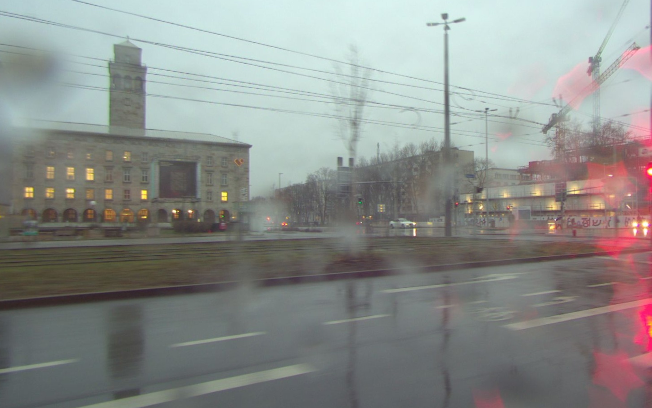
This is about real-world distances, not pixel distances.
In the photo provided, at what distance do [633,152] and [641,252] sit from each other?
4.35 m

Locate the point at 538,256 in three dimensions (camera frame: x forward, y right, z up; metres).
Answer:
(12.99, 6.44, -1.54)

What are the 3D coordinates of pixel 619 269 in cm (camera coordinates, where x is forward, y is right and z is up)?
(1937, 1338, -287)

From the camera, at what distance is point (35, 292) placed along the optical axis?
24.6 feet

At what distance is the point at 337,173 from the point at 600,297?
40610mm

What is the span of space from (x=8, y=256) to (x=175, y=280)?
8.11 metres

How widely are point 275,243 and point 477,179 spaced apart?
15308 millimetres

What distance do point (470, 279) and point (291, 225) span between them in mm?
47417

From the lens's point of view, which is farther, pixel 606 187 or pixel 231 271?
pixel 606 187

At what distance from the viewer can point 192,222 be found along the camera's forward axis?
163ft

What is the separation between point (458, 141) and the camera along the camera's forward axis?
28.0 meters

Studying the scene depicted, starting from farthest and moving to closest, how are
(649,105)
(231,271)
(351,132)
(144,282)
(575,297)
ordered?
(649,105) > (351,132) > (231,271) > (144,282) > (575,297)

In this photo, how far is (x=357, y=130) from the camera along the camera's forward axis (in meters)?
12.3

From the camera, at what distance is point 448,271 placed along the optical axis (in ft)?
35.9

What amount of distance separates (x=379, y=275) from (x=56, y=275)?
6.87 metres

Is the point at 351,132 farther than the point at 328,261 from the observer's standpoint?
Yes

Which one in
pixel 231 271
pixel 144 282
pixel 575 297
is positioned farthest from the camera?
pixel 231 271

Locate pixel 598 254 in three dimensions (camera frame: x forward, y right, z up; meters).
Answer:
(13.92, 8.92, -1.58)

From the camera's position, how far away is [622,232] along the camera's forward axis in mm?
22109

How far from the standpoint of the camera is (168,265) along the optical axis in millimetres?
10886

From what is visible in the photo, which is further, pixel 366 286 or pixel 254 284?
pixel 366 286

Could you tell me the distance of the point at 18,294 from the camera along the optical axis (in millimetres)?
7414

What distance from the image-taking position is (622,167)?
64.1ft
